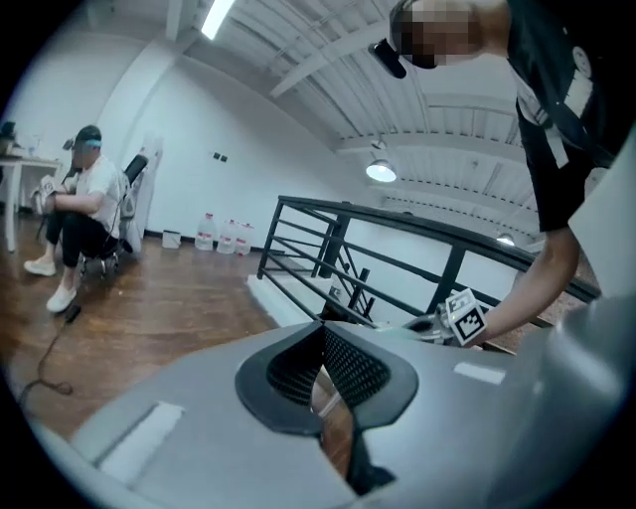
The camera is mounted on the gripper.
Question: Tell me how far into the scene pixel <233, 149> sits, measured from the camera. Use feet. Roughly is fine. Leave out the unit.
Answer: 6

Question: How much further from the lens than pixel <293, 161> is pixel <401, 276> (feet)? Roughly is fine. Leave out the unit.
Answer: 5

Question: Guess how far pixel <201, 253> is from the lens. Use feet. Roughly is fine. Leave out the unit.
Answer: 5

Question: camera to pixel <212, 136> distance pls
Use feet. Roughly is fine. Leave out the unit.
Answer: 5

Question: How far from pixel <346, 220> is pixel <293, 161> (feet)? Roughly is fine. Leave out the unit.
Answer: 5

Question: Which has the larger depth value, pixel <437, 268> or pixel <346, 220>?
Answer: pixel <437, 268>

